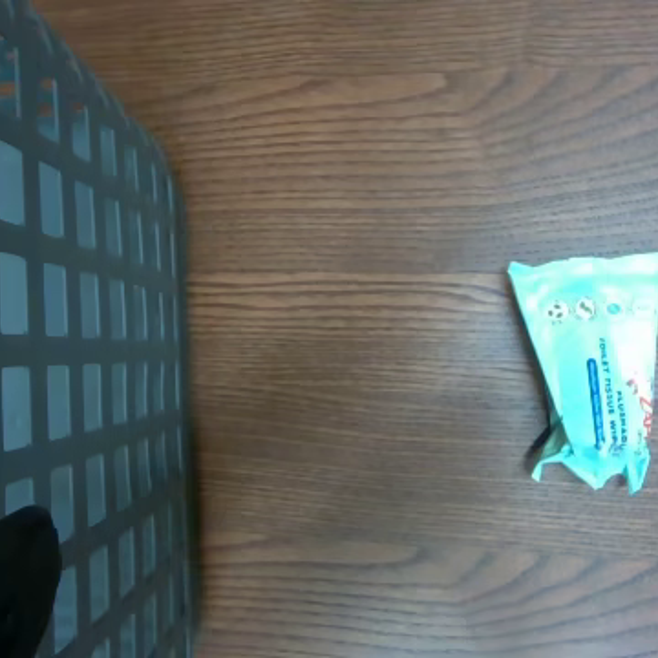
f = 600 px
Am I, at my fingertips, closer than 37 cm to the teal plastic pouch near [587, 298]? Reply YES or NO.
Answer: YES
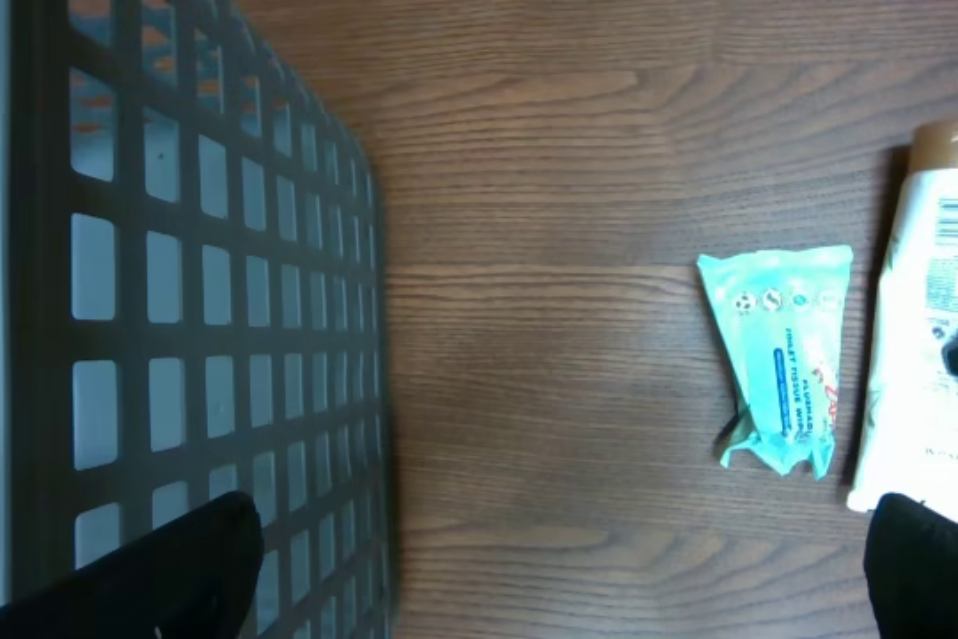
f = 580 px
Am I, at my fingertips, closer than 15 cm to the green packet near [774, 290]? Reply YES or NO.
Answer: NO
